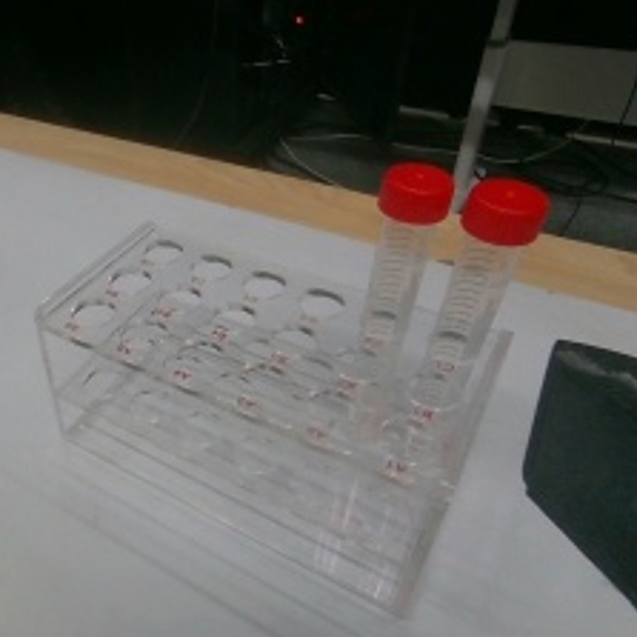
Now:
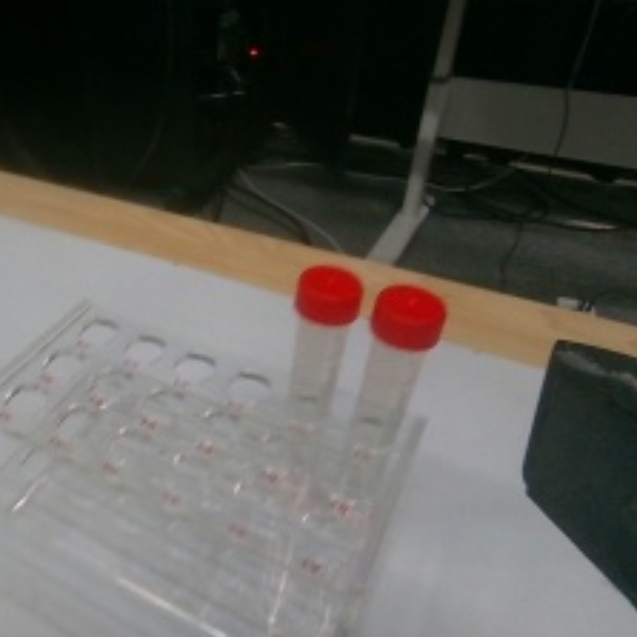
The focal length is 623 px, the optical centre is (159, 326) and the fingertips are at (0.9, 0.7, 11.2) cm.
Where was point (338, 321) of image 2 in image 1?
[425, 220]
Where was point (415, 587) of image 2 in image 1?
[491, 516]
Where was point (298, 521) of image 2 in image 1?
[377, 431]
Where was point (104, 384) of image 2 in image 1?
[171, 298]
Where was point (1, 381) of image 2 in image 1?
[66, 295]
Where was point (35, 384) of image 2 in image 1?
[100, 299]
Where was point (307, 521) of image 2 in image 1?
[386, 430]
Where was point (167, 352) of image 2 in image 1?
[234, 271]
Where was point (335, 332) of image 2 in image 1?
[421, 234]
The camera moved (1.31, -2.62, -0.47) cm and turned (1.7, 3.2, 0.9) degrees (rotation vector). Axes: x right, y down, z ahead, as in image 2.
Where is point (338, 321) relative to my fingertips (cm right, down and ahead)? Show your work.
Same point in image 1: (425, 220)
Lens distortion: small
Without the rotation = (425, 220) rotated by (-1.7, -3.2, -0.9) degrees = (382, 237)
Disparity in y = 237 - 321 = -84 px
Pixels from centre = 237 - 326 = -89 px
Depth = (focal length × move down - pixels from centre × move ahead) / disparity = (623 × (-2.62) - (-89) × (-0.47)) / (-84) = (-1632.26 - 41.83) / (-84) = -1674.09 / (-84) = 19.9 cm
Right of the camera = (x - centre x) × depth / focal length = (338 - 159) × 19.9 / 623 = 5.7 cm
Down from the camera = (y - centre y) × depth / focal length = (321 - 326) × 19.9 / 623 = -0.2 cm
Offset = (right, down, depth) - fingertips = (5.7, -0.2, 19.9) - (0.9, 0.7, 11.2) = (4.8, -0.9, 8.7) cm
Between the fingers? no
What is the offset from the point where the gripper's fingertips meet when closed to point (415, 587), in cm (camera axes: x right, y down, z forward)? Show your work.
Same point in image 1: (491, 516)
Lens distortion: small
Without the rotation = (491, 516) rotated by (-1.7, -3.2, -0.9) degrees = (453, 526)
Disparity in y = 526 - 587 = -61 px
Pixels from centre = 526 - 326 = 200 px
Depth = (focal length × move down - pixels from centre × move ahead) / disparity = (623 × (-2.62) - 200 × (-0.47)) / (-61) = (-1632.26 - (-94)) / (-61) = -1538.26 / (-61) = 25.2 cm
Right of the camera ≈ 10.5 cm
Down from the camera ≈ 10.6 cm
Offset = (right, down, depth) - fingertips = (10.5, 10.6, 25.2) - (0.9, 0.7, 11.2) = (9.6, 9.9, 14.0) cm
Between the fingers? no
